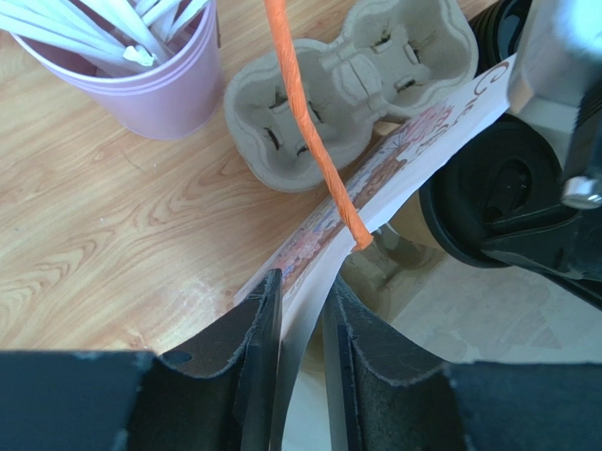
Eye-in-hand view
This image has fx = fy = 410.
What is the depth value of the spot at pixel 7,36? (in cm) No need to be exact. Say it as you would aloud.
=> thirty-four centimetres
What is the depth value of the spot at pixel 234,128? (in cm) No need to be exact. Say it as you would aloud.
=> thirty-one centimetres
What is the depth value of the spot at pixel 234,86? (in cm) No need to be exact. Say it as you would aloud.
=> thirty-one centimetres
What is the depth value of the spot at pixel 19,120? (in cm) No need to be exact. Say it as you would aloud.
=> thirty-four centimetres
